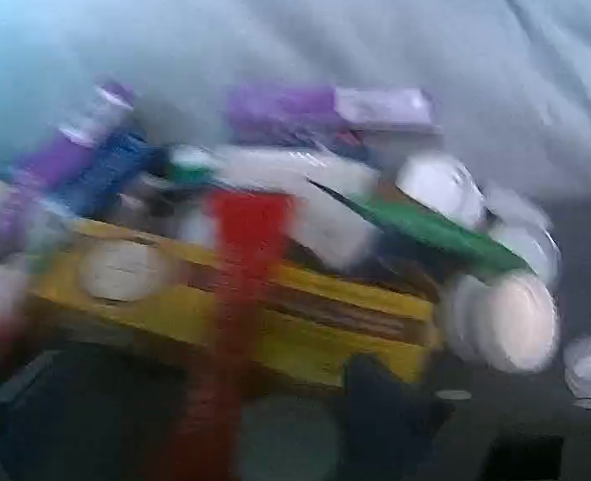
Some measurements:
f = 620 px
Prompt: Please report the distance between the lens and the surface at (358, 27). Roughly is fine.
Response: Maybe 35 cm.

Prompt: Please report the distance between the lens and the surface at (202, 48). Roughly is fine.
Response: Maybe 37 cm.

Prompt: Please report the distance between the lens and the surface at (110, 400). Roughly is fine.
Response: Maybe 23 cm.

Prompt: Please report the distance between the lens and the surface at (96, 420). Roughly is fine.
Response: Maybe 22 cm.

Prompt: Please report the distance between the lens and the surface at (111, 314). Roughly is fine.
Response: Maybe 24 cm.

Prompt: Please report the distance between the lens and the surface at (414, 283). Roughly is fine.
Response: Maybe 22 cm.

